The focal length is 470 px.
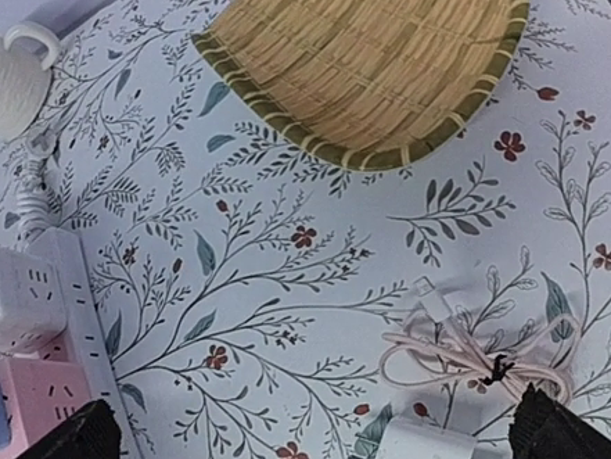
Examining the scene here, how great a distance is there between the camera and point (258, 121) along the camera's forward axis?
310 millimetres

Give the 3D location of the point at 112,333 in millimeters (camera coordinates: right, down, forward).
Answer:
(-138, 76, 317)

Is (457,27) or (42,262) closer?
(457,27)

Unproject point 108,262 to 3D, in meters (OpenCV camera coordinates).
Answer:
(-0.148, 0.027, 0.335)

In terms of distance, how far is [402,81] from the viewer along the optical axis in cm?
26.4

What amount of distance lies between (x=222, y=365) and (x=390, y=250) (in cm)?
12.0

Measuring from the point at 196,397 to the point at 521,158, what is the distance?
234 millimetres

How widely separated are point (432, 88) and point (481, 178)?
58 millimetres

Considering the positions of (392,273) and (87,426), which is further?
(392,273)

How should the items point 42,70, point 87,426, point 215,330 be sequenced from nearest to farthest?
point 87,426 < point 215,330 < point 42,70

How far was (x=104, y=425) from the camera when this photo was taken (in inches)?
3.72

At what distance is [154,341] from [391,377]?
0.158 meters

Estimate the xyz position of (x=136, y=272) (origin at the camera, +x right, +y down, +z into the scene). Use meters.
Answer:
(-0.119, 0.032, 0.321)

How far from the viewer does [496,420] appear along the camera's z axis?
205 mm

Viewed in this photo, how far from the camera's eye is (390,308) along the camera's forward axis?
24.3 cm

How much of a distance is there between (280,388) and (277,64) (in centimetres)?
19.9

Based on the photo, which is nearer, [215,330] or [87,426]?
[87,426]

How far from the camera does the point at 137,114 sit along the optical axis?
36.6 cm

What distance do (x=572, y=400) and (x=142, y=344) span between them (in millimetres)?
261

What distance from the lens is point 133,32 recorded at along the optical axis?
0.405 metres

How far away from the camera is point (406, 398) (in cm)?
22.6

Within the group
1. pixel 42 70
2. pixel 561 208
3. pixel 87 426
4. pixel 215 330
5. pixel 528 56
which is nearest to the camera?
pixel 87 426

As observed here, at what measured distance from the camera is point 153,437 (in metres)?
0.280
